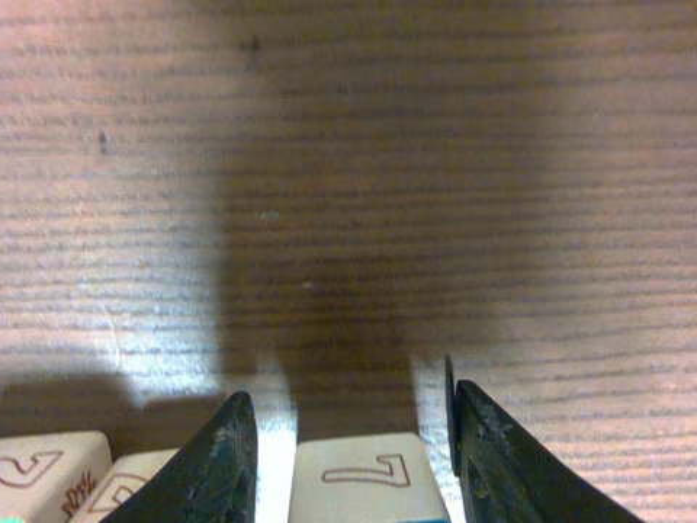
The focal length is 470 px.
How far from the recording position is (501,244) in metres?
0.107

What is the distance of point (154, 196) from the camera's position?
10.1 centimetres

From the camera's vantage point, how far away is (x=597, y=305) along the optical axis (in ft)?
0.361

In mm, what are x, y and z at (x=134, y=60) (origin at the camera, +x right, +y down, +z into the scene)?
(-45, -42, 97)

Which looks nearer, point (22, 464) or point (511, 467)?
point (511, 467)

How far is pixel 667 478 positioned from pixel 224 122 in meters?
0.137

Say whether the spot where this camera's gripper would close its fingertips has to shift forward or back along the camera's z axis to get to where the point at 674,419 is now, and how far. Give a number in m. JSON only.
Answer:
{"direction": "forward", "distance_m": 0.021}

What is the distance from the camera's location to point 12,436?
108 mm

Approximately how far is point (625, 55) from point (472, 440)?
0.087 meters

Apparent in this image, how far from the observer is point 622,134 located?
104 millimetres

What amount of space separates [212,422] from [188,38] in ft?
0.250

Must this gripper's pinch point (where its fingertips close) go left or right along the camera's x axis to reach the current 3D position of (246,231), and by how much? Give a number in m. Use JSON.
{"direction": "left", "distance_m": 0.021}

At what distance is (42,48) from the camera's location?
0.314ft

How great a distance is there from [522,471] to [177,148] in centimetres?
8.8

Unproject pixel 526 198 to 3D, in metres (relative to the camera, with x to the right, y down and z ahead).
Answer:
(0.040, -0.014, 0.106)

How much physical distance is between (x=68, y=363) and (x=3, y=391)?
1.7cm

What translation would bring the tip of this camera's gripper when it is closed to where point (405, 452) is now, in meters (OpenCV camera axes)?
(0.013, 0.004, 0.000)

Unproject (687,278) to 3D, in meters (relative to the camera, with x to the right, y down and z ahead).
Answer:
(0.079, 0.004, 0.110)

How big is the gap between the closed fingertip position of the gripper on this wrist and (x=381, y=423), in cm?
2.0

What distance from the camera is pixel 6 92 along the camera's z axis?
0.317 feet

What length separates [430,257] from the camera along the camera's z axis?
10.7cm

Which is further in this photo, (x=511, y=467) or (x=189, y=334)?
(x=189, y=334)

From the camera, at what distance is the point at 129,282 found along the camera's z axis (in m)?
0.104

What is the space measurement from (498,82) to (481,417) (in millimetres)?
69

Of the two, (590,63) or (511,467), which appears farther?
(590,63)
